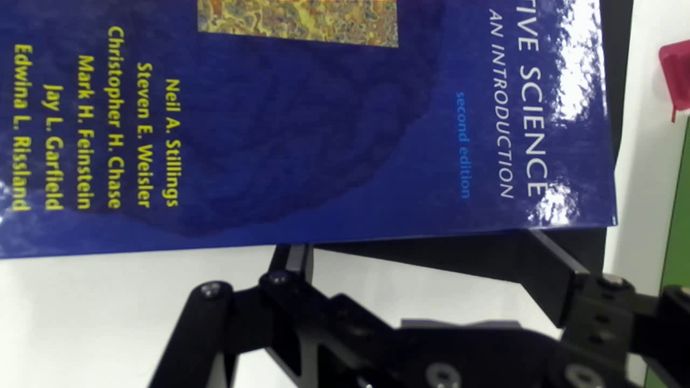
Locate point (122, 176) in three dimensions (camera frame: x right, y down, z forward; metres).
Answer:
(-0.070, -0.006, 0.120)

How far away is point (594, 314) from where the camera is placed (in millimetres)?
93

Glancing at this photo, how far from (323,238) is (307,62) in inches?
2.57

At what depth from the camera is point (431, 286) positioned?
188mm

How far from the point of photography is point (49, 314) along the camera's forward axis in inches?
5.67

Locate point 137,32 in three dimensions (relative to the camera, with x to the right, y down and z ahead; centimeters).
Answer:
(-6.7, -5.4, 12.3)

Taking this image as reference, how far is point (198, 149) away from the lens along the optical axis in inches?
4.96

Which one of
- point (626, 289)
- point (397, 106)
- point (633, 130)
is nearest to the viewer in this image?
point (626, 289)

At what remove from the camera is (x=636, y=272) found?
226 mm

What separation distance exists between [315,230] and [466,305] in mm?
106

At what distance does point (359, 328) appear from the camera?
8.6 centimetres

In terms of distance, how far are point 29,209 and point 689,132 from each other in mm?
353

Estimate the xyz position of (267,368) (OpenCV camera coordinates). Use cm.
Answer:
(-3.2, 7.8, 16.4)

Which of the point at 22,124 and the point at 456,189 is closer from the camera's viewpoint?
the point at 22,124

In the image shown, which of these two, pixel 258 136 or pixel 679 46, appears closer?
pixel 258 136

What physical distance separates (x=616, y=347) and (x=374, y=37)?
0.401ft

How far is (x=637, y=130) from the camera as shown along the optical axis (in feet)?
0.768

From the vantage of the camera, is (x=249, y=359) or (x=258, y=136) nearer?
(x=258, y=136)

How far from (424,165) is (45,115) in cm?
12.9

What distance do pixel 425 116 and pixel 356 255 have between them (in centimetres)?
7.3

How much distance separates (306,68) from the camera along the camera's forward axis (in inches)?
5.37

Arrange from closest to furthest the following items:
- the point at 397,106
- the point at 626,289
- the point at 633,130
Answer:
the point at 626,289 → the point at 397,106 → the point at 633,130

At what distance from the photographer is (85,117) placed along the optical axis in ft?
0.387
